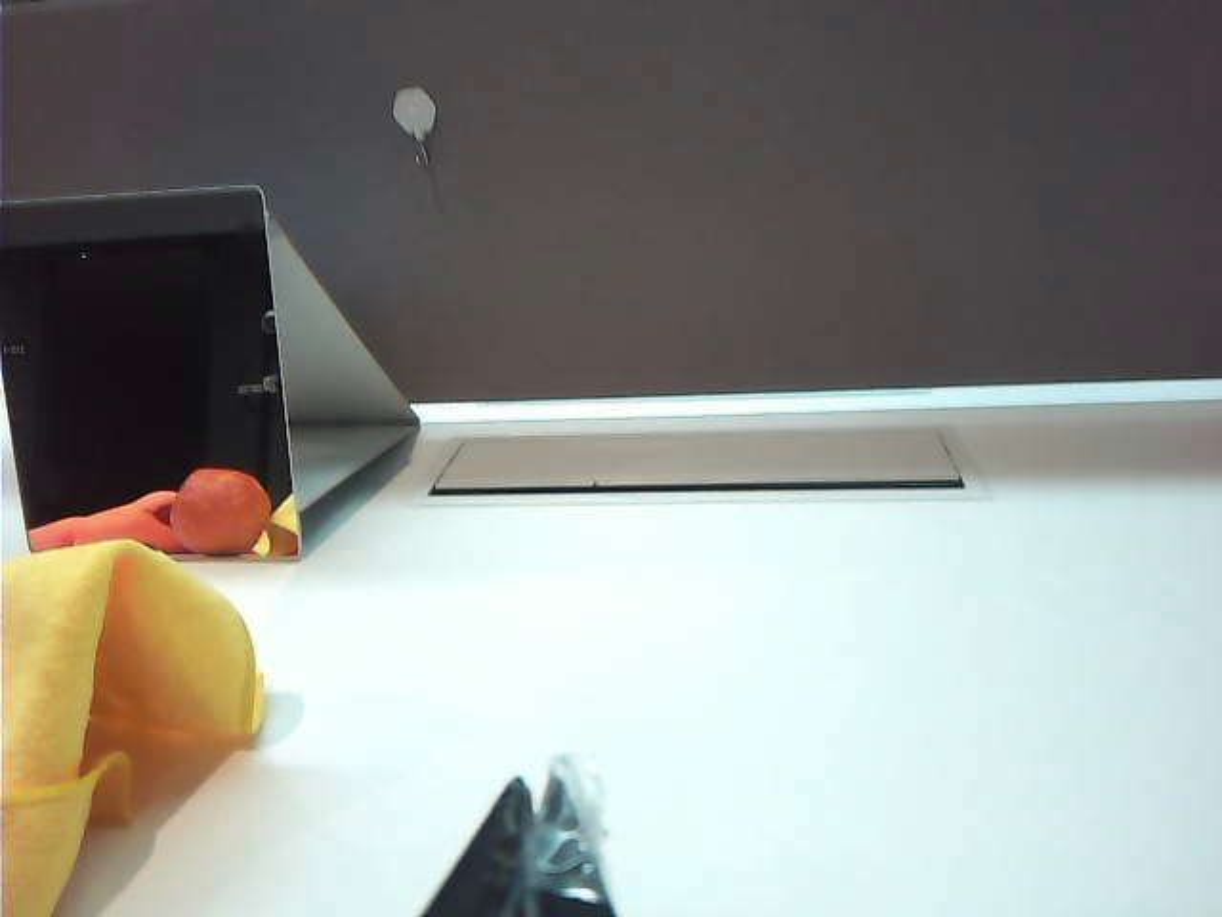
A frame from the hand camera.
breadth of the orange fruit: 67 mm.
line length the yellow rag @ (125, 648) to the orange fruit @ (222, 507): 197 mm.
